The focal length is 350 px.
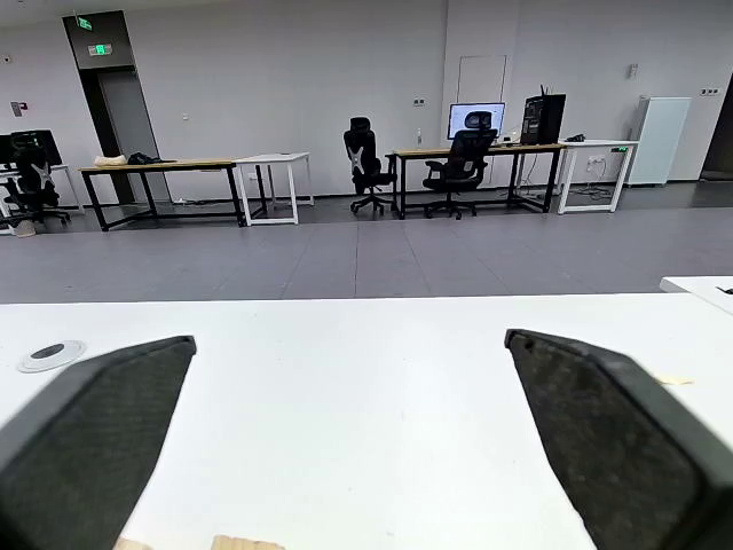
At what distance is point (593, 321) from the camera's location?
14.38 inches

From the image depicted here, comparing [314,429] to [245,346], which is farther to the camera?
[245,346]

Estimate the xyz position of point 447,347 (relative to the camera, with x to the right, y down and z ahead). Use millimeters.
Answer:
(83, 43, 334)

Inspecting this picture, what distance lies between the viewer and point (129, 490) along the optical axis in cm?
6.6

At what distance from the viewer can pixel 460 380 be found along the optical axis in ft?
0.958

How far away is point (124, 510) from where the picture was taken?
0.064 metres

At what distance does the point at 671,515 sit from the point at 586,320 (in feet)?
1.246

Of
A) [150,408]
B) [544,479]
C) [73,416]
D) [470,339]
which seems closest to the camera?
[73,416]

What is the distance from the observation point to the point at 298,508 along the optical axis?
204 mm

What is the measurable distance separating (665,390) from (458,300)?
36.2 cm

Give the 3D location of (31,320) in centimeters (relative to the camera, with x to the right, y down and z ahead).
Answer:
(-41.1, 2.1, 43.0)

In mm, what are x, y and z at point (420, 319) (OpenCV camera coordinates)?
(65, 18, 380)

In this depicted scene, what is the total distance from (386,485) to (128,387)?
18.4cm

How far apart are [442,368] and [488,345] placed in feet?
0.197

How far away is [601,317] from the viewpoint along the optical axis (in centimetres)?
37.1

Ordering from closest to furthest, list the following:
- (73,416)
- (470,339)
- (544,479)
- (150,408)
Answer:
1. (73,416)
2. (150,408)
3. (544,479)
4. (470,339)

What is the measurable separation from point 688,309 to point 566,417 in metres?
0.442

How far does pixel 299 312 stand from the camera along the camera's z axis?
1.332 ft

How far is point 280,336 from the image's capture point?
366mm

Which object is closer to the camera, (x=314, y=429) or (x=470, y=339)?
(x=314, y=429)

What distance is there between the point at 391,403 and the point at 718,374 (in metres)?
0.278

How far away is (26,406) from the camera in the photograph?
52 millimetres

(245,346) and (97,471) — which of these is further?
(245,346)
